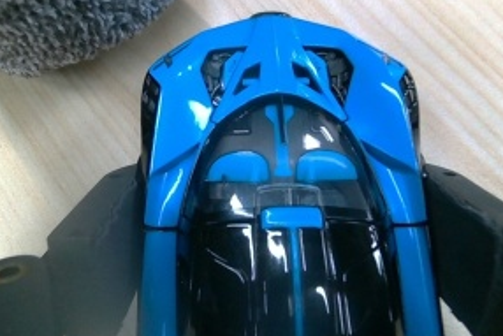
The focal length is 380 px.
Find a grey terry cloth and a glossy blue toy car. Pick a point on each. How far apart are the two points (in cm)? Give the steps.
Grey terry cloth: at (23, 11), depth ≈ 8.1 cm
Glossy blue toy car: at (287, 285), depth ≈ 6.4 cm
Gap across the image ≈ 7.6 cm
Depth gap = 8.1 - 6.4 = 1.7 cm
Total distance = sqrt(gap across the image^2 + depth gap^2) = sqrt(7.6^2 + 1.7^2) = 7.8 cm
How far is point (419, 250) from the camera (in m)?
0.070
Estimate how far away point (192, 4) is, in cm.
13.0
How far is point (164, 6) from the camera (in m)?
0.105
